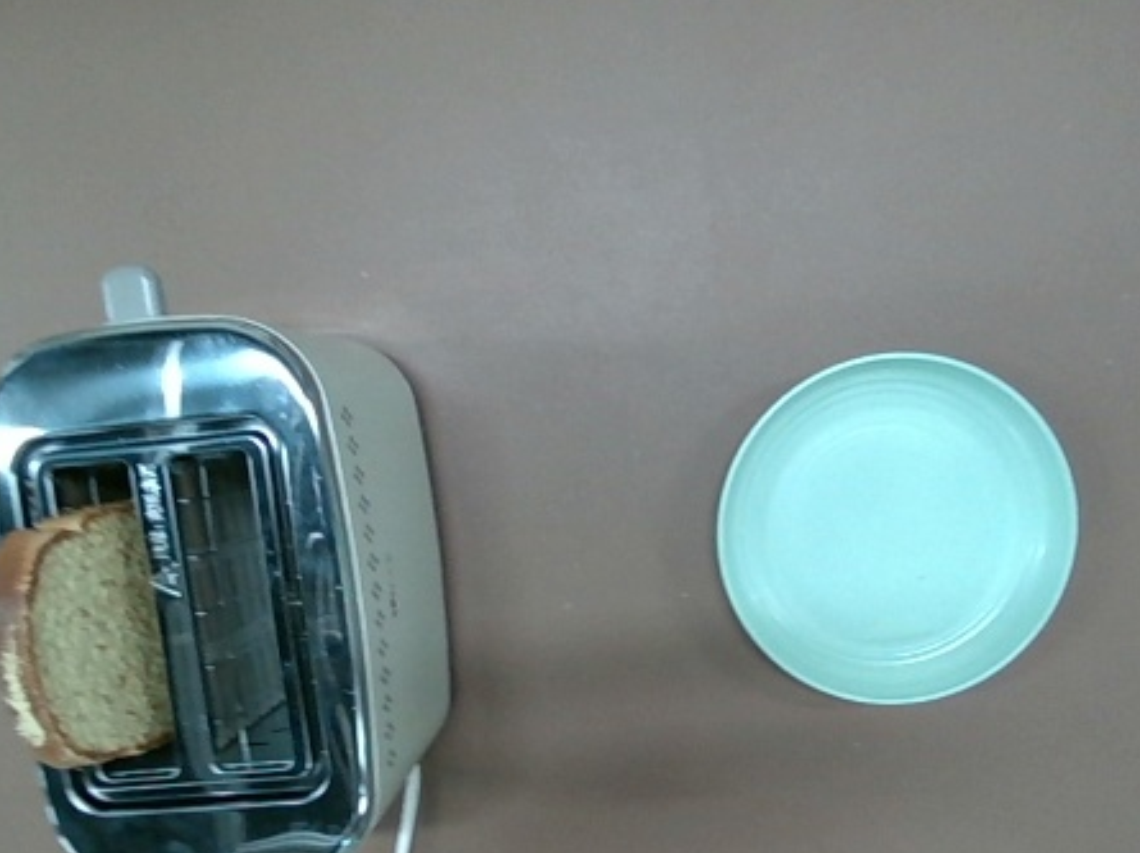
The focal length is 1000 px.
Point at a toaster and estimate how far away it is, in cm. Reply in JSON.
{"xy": [265, 454], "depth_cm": 41.1}
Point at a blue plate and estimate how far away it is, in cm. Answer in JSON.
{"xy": [897, 513], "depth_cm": 57.2}
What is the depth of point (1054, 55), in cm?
53.6
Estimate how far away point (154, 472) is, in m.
0.412
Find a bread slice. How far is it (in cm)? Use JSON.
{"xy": [78, 646], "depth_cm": 40.1}
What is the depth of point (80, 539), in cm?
40.6
